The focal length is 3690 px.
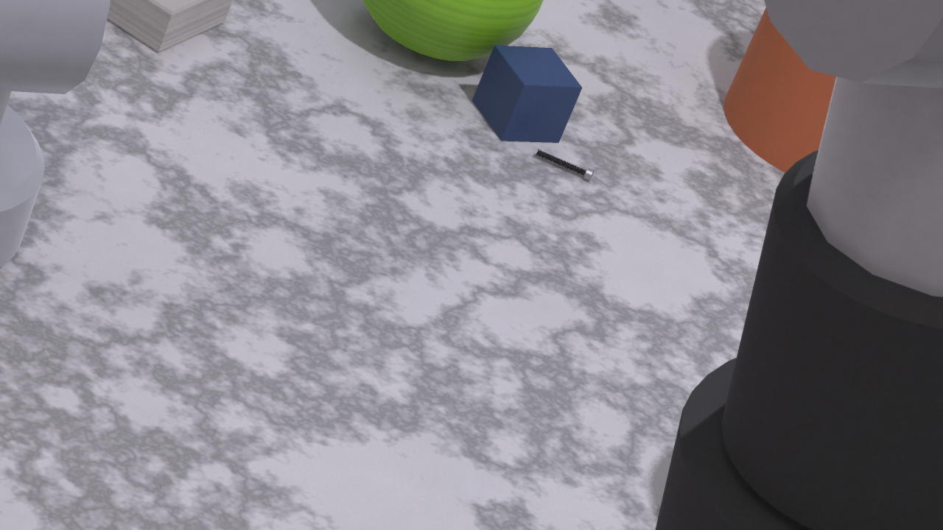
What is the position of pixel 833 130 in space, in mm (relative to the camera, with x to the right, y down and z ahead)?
(67, -25, 687)

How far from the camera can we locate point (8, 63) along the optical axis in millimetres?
1185

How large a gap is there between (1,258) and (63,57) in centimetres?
7.9

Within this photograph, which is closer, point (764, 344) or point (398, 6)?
point (764, 344)

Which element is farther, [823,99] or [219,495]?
[823,99]

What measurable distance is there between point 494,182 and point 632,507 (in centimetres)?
19.1

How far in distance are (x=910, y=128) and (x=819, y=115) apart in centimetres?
80.6

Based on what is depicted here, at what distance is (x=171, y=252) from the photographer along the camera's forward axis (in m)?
1.28

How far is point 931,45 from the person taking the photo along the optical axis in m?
0.63

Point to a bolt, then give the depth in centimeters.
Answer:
(566,165), 142.3 centimeters

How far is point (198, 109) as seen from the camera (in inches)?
53.89

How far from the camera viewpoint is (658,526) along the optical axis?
748 mm

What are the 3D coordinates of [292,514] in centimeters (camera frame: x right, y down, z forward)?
(-5.8, 8.0, 118.3)

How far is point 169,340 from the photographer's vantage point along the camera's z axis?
1.24m

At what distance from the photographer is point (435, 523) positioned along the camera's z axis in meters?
1.21

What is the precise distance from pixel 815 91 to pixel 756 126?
0.03 m

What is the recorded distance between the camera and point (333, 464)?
1213mm

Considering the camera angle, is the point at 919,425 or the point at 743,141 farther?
the point at 743,141
